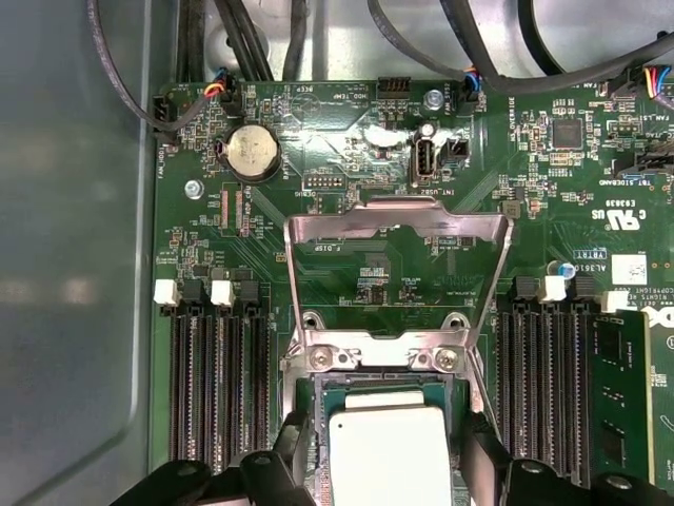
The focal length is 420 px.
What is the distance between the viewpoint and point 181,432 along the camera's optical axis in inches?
6.22

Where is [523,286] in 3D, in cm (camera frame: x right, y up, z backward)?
(6.4, -0.8, -14.0)

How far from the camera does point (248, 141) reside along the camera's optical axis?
0.161 metres

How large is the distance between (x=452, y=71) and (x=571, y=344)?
10.7 centimetres

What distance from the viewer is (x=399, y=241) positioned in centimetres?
16.1

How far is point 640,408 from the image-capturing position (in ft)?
0.416

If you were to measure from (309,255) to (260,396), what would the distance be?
2.23 inches

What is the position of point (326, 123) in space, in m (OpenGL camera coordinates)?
(-0.003, 0.054, -0.165)

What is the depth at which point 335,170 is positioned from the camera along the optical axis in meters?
0.164

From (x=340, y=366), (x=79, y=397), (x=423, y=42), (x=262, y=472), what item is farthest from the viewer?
(x=423, y=42)

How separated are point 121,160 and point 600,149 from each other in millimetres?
180

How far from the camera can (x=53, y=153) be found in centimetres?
11.2

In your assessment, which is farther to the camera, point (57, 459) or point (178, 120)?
point (178, 120)

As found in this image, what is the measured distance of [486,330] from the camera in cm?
15.8

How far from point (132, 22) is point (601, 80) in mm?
179

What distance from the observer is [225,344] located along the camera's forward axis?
0.158 meters

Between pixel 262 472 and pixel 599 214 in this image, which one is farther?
pixel 599 214

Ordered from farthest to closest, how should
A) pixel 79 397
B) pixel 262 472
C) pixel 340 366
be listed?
pixel 340 366 → pixel 79 397 → pixel 262 472

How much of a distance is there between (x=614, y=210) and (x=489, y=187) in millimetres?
49

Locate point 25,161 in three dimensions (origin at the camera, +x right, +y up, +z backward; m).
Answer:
(-0.077, 0.025, -0.103)

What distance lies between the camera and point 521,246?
160 millimetres

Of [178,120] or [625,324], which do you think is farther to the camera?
[178,120]

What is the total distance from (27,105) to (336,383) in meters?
0.126
